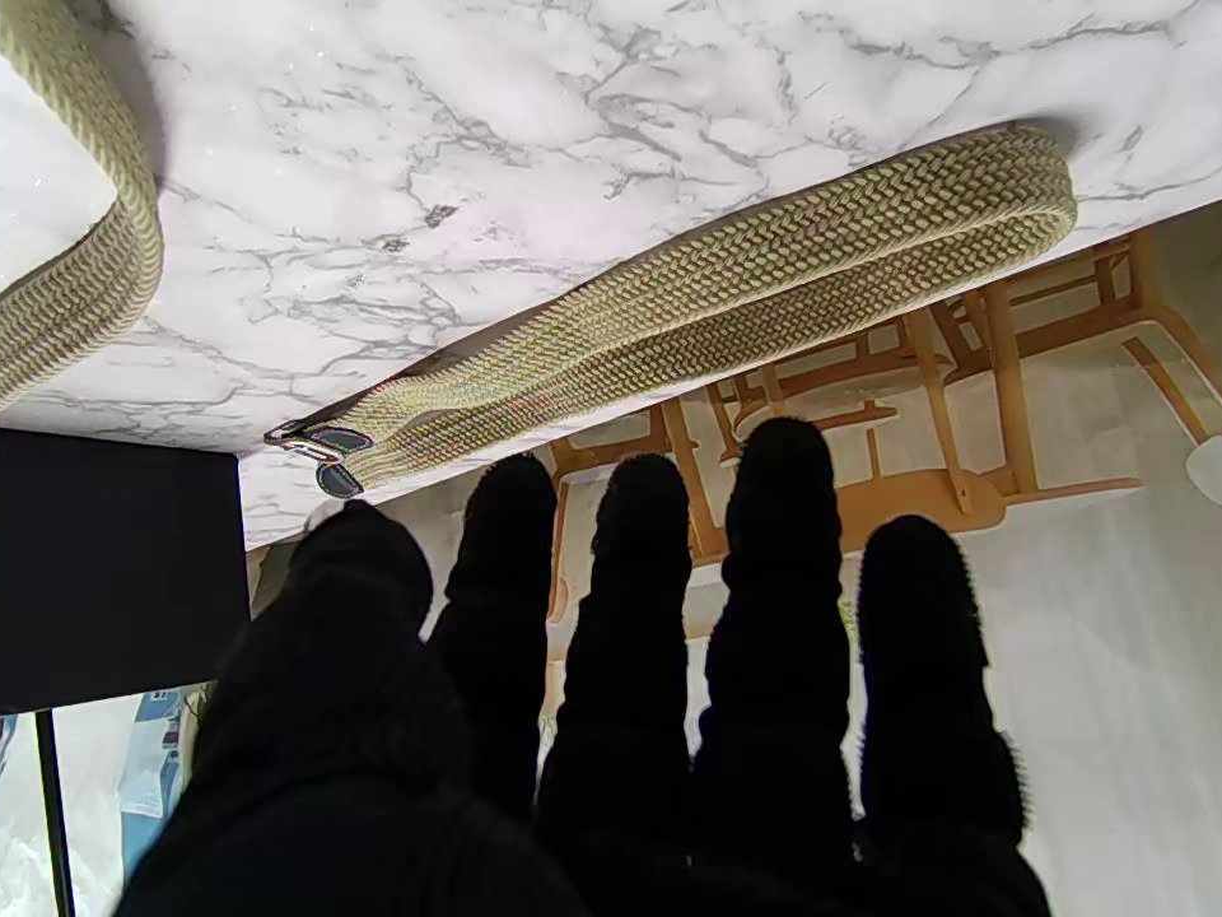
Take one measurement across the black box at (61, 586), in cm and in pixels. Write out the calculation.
Actual size ≈ 14.3 cm
Edges: (52, 435), (68, 703)
Size in pixels = sqrt((68 - 52)^2 + (703 - 435)^2) = 268 px
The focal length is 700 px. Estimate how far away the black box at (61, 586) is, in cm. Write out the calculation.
Distance = focal length * actual size / size in pixels = 700 * 14.3 / 268 = 37.4 cm
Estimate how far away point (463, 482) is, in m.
0.794
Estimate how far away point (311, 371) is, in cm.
35.6
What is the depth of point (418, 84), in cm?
18.7
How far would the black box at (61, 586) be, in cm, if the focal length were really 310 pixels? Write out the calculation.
Distance = focal length * actual size / size in pixels = 310 * 14.3 / 268 = 16.5 cm
